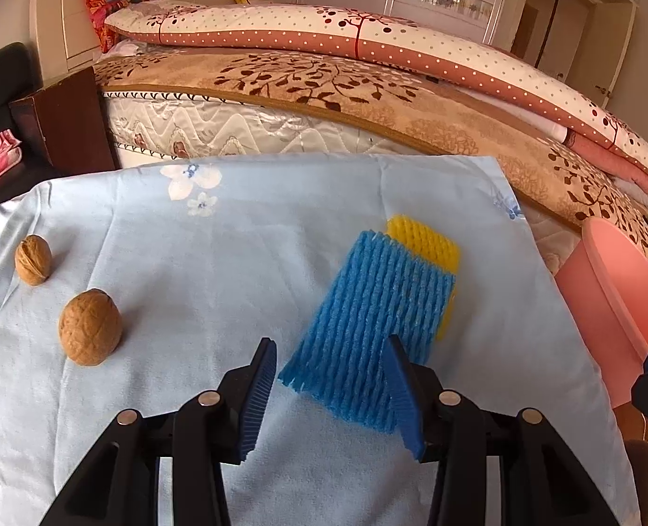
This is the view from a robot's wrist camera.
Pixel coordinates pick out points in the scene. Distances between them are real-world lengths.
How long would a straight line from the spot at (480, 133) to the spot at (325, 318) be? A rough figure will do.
39 cm
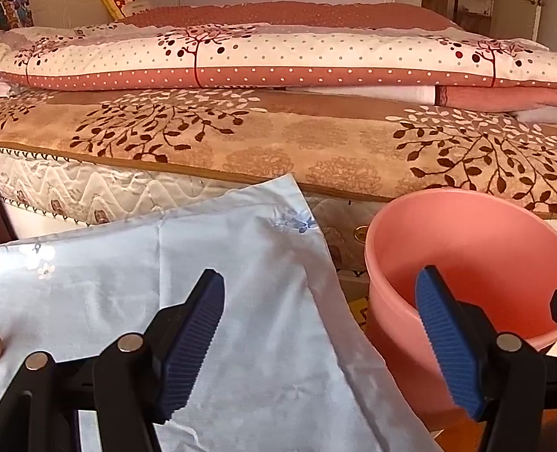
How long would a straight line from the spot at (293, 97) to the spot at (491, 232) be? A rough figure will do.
45 cm
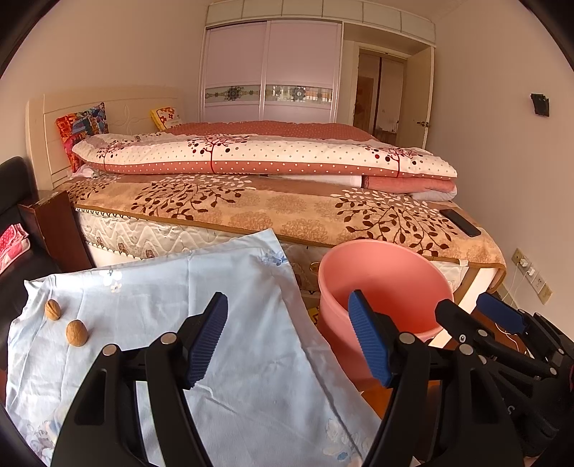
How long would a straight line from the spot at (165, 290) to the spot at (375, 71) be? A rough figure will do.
383 cm
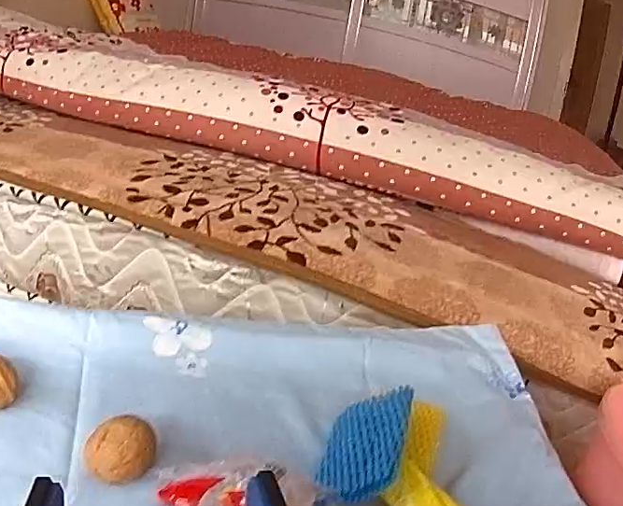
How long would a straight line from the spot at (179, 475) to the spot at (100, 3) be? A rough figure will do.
199 cm
